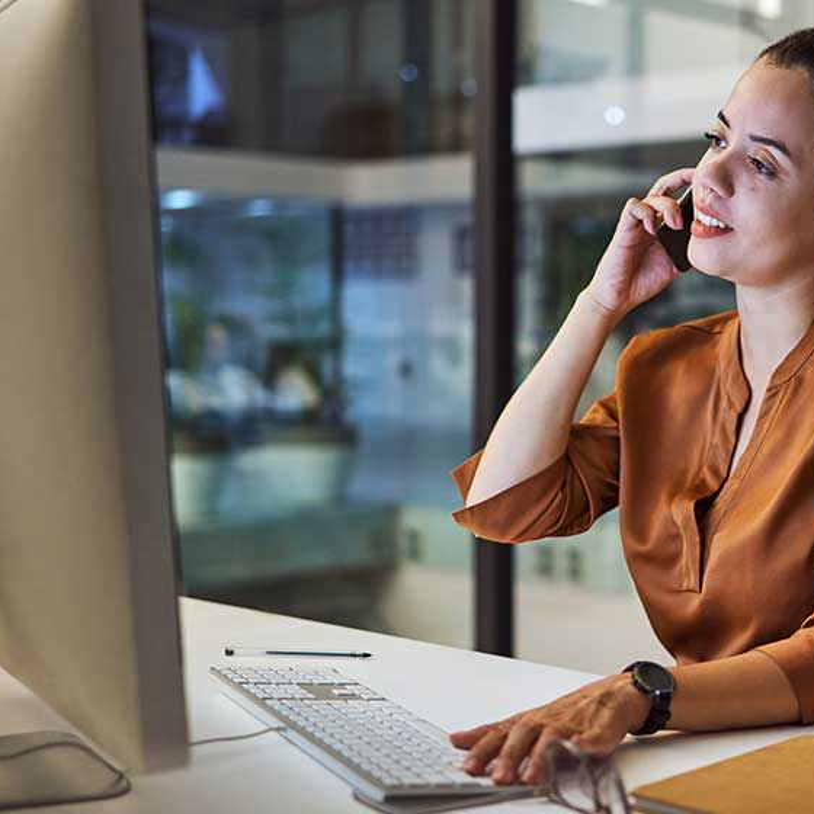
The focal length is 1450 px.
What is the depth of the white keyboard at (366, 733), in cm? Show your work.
Edges: (211, 668), (521, 793)
Real span ~ 27.3 cm
Span in the image = sqrt((521 - 211)**2 + (793 - 668)**2) = 334 px
Depth = focal length * real span / span in the image = 1450 * 27.3 / 334 = 118.5 cm
